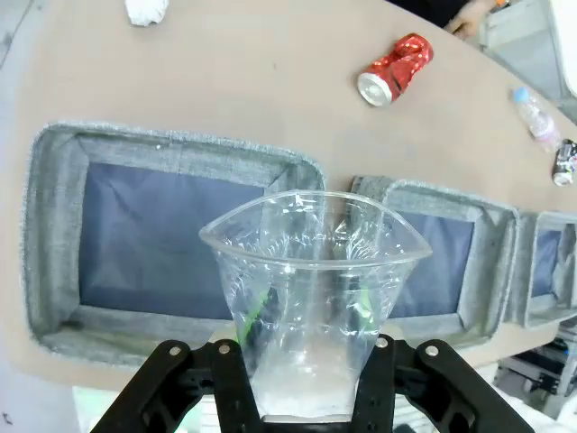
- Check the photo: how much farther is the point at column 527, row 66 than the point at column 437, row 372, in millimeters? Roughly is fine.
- 1160 millimetres
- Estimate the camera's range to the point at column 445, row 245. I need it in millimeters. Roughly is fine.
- 466 millimetres
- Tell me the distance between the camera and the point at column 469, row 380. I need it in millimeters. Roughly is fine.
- 89 millimetres
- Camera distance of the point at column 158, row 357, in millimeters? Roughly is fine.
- 104 millimetres
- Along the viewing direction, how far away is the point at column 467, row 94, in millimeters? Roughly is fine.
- 469 millimetres
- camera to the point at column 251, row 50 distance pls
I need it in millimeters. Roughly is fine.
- 358 millimetres
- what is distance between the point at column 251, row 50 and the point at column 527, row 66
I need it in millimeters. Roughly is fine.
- 1687 millimetres
